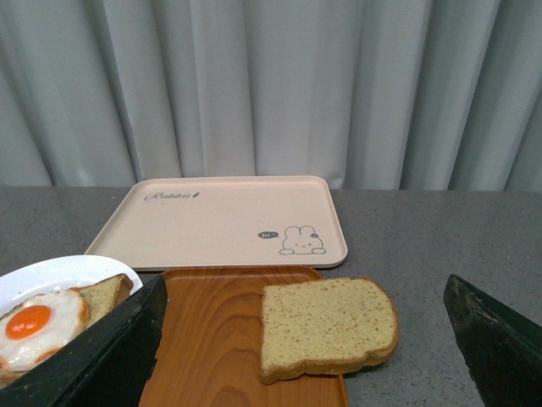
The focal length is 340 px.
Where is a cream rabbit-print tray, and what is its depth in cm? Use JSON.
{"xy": [223, 220], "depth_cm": 56.4}
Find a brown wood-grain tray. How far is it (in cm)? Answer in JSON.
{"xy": [207, 355], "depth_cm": 34.8}
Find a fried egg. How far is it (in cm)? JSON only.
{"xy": [40, 326], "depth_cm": 32.4}
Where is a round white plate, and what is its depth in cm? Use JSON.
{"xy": [61, 273], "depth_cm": 43.0}
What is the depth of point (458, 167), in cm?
65.9
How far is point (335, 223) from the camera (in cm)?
54.0
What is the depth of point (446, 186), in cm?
66.0
